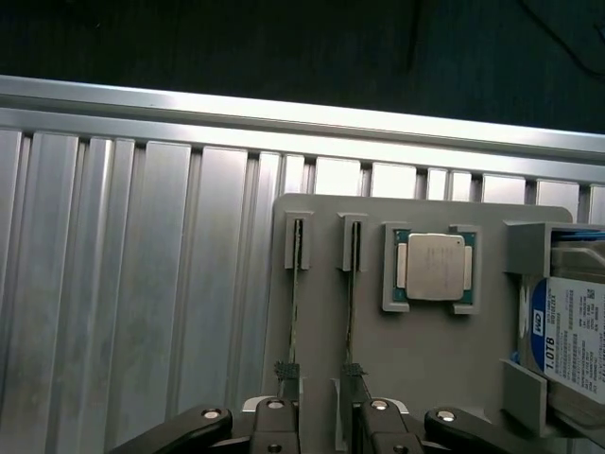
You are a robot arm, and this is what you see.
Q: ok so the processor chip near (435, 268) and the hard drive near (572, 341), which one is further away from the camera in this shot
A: The processor chip.
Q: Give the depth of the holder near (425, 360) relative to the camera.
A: 9.9 in.
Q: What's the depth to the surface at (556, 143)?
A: 10.5 in.
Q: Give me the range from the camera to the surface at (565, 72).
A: 46.0 in.
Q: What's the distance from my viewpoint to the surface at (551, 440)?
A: 10.1 in.
